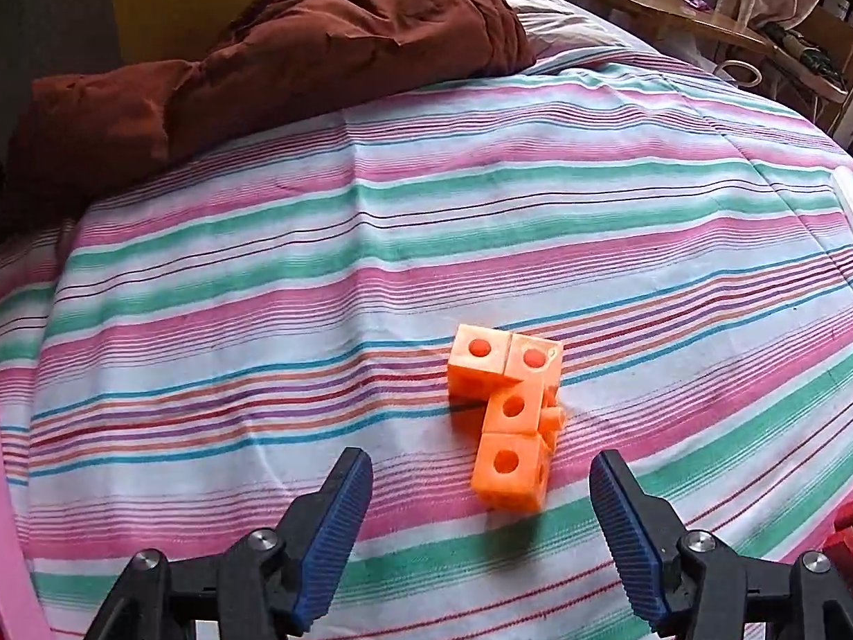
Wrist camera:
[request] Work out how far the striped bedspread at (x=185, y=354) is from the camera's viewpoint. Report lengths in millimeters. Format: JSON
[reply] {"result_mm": 150}
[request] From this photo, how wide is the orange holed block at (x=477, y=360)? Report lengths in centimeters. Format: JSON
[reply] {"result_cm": 1.9}
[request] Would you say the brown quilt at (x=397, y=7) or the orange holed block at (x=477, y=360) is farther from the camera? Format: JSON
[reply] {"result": "brown quilt"}
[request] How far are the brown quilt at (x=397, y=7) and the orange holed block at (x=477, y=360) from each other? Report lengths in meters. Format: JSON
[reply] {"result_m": 0.314}
